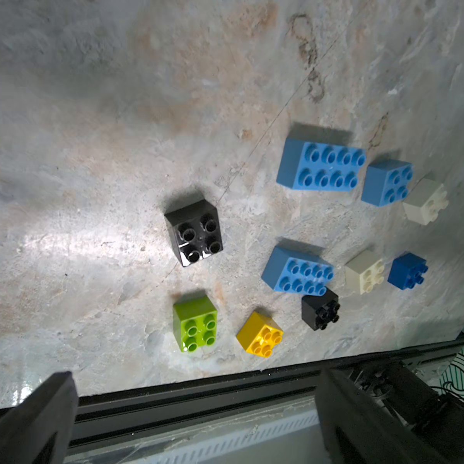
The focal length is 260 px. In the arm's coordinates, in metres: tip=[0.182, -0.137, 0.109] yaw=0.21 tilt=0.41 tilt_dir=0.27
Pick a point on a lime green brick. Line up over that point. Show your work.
Lime green brick: at (195, 313)
Spot straight below the gripper: (136, 251)
Error right in the picture ~ 0.038 m
Error up in the picture ~ -0.052 m
Picture right, in the arm's axes = (cos(yaw), sin(yaw)) = (cos(0.21), sin(0.21)) = (0.978, 0.208)
Picture up, in the arm's axes = (-sin(yaw), cos(yaw)) = (-0.208, 0.978)
Move = error right * picture right + error up * picture up = 0.038 * (0.978, 0.208) + (-0.052) * (-0.208, 0.978) = (0.048, -0.043) m
New position = tip + move = (0.182, -0.137) + (0.048, -0.043) = (0.230, -0.180) m
Length of the move = sqrt(0.048**2 + (-0.043)**2) = 0.064 m
Lined up to begin with (within 0.02 m)? 0.064 >= 0.02, so no
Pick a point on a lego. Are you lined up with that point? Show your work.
Lego: at (316, 166)
Spot straight below the gripper: (136, 251)
Error right in the picture ~ 0.133 m
Error up in the picture ~ 0.047 m
Picture right, in the arm's axes = (cos(yaw), sin(yaw)) = (cos(0.21), sin(0.21)) = (0.978, 0.208)
Picture up, in the arm's axes = (-sin(yaw), cos(yaw)) = (-0.208, 0.978)
Move = error right * picture right + error up * picture up = 0.133 * (0.978, 0.208) + 0.047 * (-0.208, 0.978) = (0.120, 0.074) m
New position = tip + move = (0.182, -0.137) + (0.120, 0.074) = (0.302, -0.063) m
Length of the move = sqrt(0.120**2 + 0.074**2) = 0.141 m
Lined up (within 0.02 m)? 0.141 >= 0.02, so no
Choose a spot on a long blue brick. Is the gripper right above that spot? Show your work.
Long blue brick: at (296, 273)
Spot straight below the gripper: (136, 251)
Error right in the picture ~ 0.127 m
Error up in the picture ~ -0.036 m
Picture right, in the arm's axes = (cos(yaw), sin(yaw)) = (cos(0.21), sin(0.21)) = (0.978, 0.208)
Picture up, in the arm's axes = (-sin(yaw), cos(yaw)) = (-0.208, 0.978)
Move = error right * picture right + error up * picture up = 0.127 * (0.978, 0.208) + (-0.036) * (-0.208, 0.978) = (0.132, -0.009) m
New position = tip + move = (0.182, -0.137) + (0.132, -0.009) = (0.314, -0.146) m
Length of the move = sqrt(0.132**2 + (-0.009)**2) = 0.132 m
Lined up (within 0.02 m)? 0.132 >= 0.02, so no
